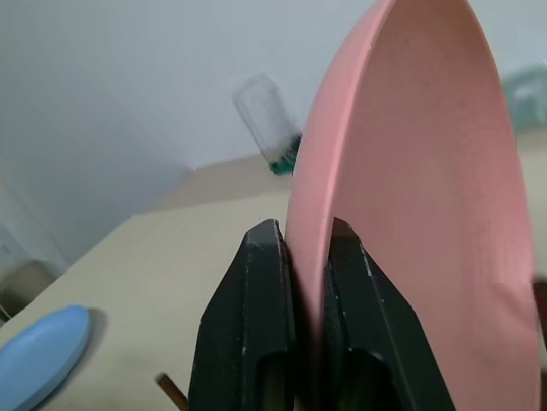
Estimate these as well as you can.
Where along the depth axis is point x=533, y=101, counting from the camera? Use mm.
Answer: about 482 millimeters
What's the depth of point x=273, y=174 in this frame? Use mm.
Answer: about 722 millimeters
Is point x=109, y=83 less than 1600 millimeters out from the lens?
Answer: yes
How far does the camera sit from point x=525, y=313? Use mm.
Answer: about 194 millimeters
How far apart are point x=525, y=313 and point x=463, y=42 in real space, point to point? Use mm.
Answer: about 130 millimeters
Next, the distance between point x=533, y=101 and point x=173, y=388. Use mm.
Answer: about 502 millimeters
Along the optical axis, what's the offset from point x=463, y=42 to point x=173, y=388? Use mm.
Answer: about 85 millimeters
i need the depth for point x=232, y=270
Use mm.
Answer: about 70 millimeters
